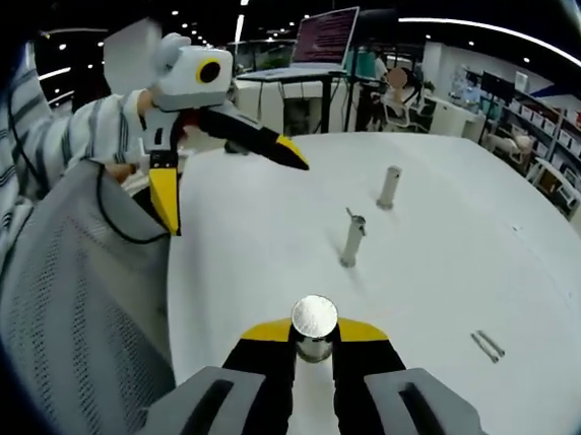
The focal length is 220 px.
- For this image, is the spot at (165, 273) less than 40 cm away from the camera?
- yep
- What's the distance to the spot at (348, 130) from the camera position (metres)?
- 2.106 m.
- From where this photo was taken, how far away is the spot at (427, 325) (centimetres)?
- Around 16.1 cm.
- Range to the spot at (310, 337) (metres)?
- It's 0.083 m away.
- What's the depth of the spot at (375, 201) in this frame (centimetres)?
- Roughly 31.7 cm from the viewpoint.
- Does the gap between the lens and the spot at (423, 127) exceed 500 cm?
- nope
